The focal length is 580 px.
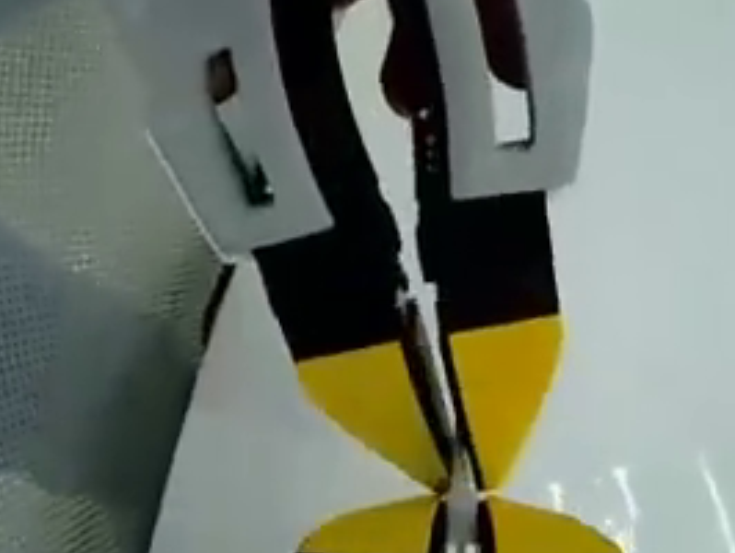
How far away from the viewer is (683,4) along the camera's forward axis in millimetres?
492

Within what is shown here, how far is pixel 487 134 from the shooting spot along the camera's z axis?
0.291 ft

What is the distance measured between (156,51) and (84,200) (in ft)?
0.520

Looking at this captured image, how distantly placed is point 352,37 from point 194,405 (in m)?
0.273

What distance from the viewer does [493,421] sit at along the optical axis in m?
0.112

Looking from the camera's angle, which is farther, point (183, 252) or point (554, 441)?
point (183, 252)

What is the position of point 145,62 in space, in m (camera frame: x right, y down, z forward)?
(-0.037, -0.033, 0.085)

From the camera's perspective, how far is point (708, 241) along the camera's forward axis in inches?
11.41

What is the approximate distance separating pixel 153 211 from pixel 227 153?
0.171 meters

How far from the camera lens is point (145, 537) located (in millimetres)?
196

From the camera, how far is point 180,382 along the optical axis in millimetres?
235

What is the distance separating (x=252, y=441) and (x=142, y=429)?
4.7cm

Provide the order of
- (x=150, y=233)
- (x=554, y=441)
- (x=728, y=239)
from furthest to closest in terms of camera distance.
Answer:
1. (x=728, y=239)
2. (x=150, y=233)
3. (x=554, y=441)

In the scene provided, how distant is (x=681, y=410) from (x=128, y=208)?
0.845ft

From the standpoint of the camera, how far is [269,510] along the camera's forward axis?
197 mm

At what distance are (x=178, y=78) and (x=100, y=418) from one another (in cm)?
16.5

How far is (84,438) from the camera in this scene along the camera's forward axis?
0.651ft

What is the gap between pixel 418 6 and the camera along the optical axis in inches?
3.18

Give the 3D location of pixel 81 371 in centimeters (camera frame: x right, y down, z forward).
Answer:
(-11.2, 3.9, 20.6)

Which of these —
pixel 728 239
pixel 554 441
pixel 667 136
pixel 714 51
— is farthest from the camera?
pixel 714 51

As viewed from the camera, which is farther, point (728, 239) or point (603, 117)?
point (603, 117)

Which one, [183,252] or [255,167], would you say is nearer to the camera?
[255,167]

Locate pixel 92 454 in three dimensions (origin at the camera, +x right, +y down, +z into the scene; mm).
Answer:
(-106, 69, 198)
